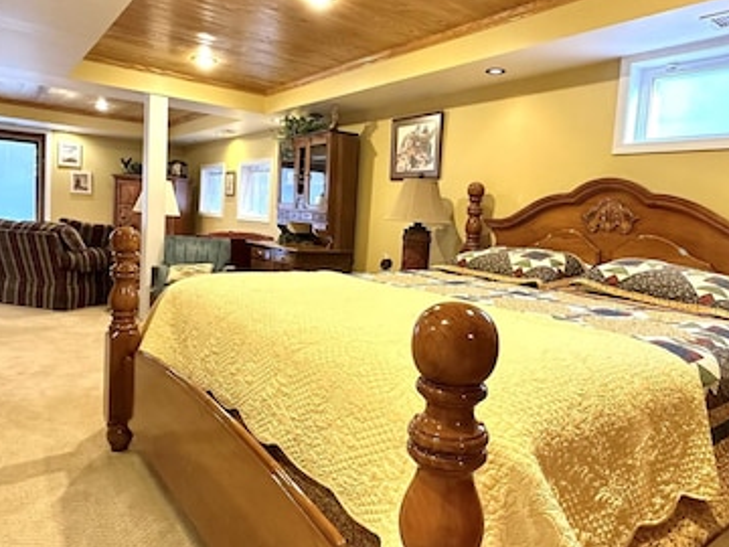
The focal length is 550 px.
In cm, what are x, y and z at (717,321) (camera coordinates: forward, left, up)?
(198, -129, -17)

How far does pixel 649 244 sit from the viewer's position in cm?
274

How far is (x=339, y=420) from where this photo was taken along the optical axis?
1133mm

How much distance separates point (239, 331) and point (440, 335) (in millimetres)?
1038

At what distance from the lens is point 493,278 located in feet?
9.51

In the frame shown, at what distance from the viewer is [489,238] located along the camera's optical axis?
12.1ft

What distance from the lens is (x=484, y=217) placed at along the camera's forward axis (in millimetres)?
3754

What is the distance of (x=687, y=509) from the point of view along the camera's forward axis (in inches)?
49.9

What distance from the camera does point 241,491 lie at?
1.40 metres

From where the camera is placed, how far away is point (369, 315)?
1574 millimetres

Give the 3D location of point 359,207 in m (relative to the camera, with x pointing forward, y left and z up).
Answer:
(4.89, 0.04, 0.60)

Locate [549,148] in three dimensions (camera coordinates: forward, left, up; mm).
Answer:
(3354, -1155, 779)

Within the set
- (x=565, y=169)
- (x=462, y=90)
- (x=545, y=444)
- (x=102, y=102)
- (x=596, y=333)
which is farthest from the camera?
(x=102, y=102)

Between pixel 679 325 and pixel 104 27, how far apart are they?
3323mm

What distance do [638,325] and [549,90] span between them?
205 cm

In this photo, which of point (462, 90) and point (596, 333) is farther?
point (462, 90)

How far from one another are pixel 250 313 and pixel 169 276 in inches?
132

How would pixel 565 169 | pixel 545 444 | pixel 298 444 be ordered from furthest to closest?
pixel 565 169 → pixel 298 444 → pixel 545 444

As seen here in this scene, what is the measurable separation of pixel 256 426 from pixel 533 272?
1.87m

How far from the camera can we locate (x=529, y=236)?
10.9 feet

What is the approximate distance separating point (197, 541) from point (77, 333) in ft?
10.4

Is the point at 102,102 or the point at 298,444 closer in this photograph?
the point at 298,444

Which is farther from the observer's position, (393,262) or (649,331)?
(393,262)
